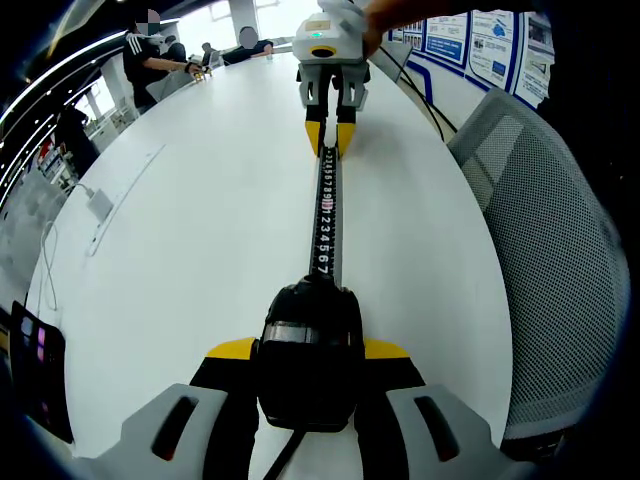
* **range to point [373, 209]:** 22.1 cm
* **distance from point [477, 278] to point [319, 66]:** 30.8 cm
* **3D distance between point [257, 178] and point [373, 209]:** 14.9 cm
